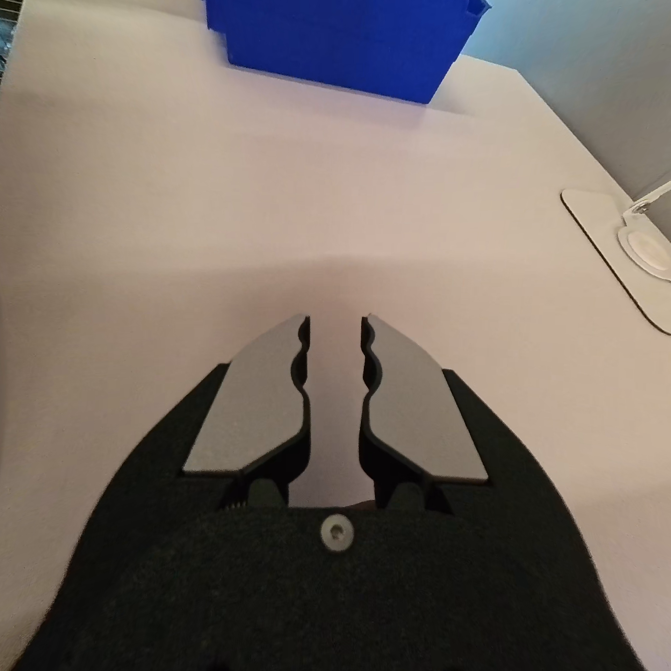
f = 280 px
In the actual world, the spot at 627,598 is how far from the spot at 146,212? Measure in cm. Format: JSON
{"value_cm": 39}
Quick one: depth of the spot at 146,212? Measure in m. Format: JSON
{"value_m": 0.19}
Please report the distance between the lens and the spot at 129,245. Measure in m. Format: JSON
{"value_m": 0.18}
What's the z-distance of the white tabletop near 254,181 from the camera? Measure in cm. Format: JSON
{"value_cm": 23}
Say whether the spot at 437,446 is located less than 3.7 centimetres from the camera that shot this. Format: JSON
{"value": false}
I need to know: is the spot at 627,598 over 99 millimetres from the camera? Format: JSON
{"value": true}
